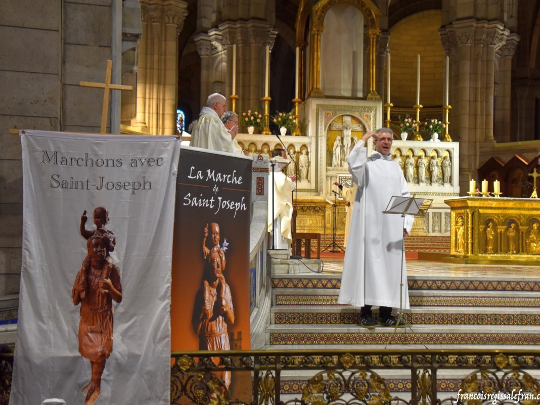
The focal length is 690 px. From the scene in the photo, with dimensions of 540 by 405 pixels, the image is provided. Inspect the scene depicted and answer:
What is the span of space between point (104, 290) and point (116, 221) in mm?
443

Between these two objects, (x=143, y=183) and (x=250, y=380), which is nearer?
(x=143, y=183)

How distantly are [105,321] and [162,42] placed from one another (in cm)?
1649

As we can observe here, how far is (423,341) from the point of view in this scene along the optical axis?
22.3 feet

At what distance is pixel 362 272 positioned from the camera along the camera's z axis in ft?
22.0

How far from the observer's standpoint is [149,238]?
4.38 meters

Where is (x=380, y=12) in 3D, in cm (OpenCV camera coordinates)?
(257, -442, 1599)

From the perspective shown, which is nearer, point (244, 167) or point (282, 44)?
point (244, 167)

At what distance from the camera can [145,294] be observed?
4.36 meters

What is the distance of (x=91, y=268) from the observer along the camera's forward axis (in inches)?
170

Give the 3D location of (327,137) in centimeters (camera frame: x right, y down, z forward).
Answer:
(129, -146, 1548)

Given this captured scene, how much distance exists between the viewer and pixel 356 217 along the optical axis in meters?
6.88

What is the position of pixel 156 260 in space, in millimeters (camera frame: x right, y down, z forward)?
(-724, 369, 4379)

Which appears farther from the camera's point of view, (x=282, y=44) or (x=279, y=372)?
(x=282, y=44)

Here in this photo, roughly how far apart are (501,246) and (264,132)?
593 centimetres

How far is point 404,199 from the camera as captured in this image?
20.9ft

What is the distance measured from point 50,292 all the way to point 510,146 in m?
17.8

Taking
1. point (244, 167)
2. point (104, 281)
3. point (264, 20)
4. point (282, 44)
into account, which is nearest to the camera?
point (104, 281)

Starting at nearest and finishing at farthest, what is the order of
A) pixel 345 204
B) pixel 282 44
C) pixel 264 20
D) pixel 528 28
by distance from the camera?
pixel 345 204
pixel 264 20
pixel 528 28
pixel 282 44

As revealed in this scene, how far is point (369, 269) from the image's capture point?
6.72 meters

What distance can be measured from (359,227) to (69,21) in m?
3.32

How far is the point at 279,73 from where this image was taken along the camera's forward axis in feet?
109

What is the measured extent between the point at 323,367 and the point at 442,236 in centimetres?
1153
